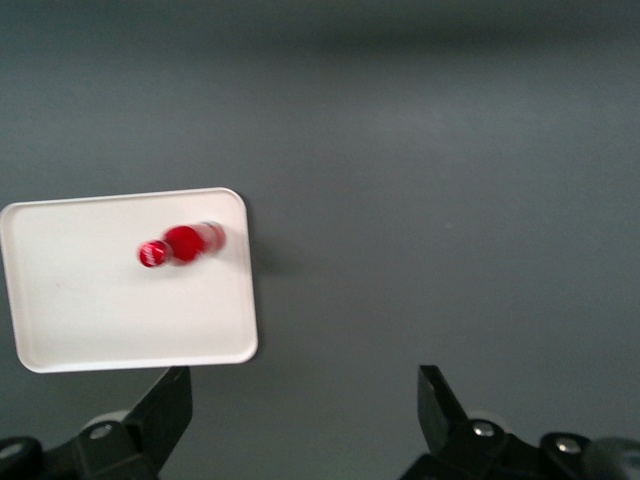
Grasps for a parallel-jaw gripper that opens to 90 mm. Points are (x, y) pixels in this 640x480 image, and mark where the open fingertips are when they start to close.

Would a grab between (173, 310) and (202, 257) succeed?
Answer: No

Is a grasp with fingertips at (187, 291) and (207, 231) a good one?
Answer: No

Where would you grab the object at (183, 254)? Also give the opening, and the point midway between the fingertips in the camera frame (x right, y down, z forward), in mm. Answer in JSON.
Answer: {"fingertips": [[165, 228], [177, 270]], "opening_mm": 49, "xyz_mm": [-173, 10, 433]}

